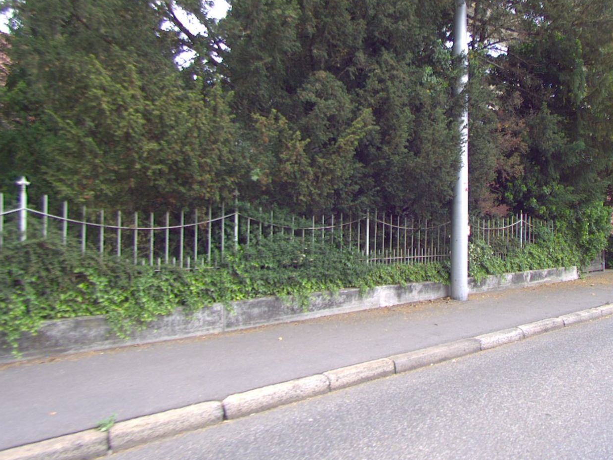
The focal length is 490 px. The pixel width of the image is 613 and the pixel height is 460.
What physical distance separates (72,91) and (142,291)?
2182mm

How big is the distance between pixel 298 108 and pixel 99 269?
131 inches

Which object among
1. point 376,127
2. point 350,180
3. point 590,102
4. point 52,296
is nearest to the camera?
point 52,296

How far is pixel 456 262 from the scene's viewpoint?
824cm

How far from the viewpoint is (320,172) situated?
22.4 feet

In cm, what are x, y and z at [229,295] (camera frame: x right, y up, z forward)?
(-93, -77, 613)

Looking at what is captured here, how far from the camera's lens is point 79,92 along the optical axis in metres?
5.32

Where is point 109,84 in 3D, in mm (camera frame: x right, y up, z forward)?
(-2019, 1456, 5293)

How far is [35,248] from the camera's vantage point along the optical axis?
507 cm

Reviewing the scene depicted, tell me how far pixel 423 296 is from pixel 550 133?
4.35m

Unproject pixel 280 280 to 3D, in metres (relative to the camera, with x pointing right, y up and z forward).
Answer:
(-0.33, -0.64, 6.63)

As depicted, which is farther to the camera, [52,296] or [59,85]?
[59,85]

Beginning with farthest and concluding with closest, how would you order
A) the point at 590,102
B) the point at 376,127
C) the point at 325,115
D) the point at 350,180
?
the point at 590,102, the point at 350,180, the point at 376,127, the point at 325,115

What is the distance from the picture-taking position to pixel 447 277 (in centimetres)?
840

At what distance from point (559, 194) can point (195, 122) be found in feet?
28.2

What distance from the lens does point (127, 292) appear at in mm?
5520

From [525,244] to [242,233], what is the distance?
261 inches

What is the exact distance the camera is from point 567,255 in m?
11.0

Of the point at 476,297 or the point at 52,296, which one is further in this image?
the point at 476,297

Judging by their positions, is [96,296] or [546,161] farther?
[546,161]

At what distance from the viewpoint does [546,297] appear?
862cm

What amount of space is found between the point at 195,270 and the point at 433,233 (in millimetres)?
4733

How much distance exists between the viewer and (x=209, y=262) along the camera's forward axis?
613cm
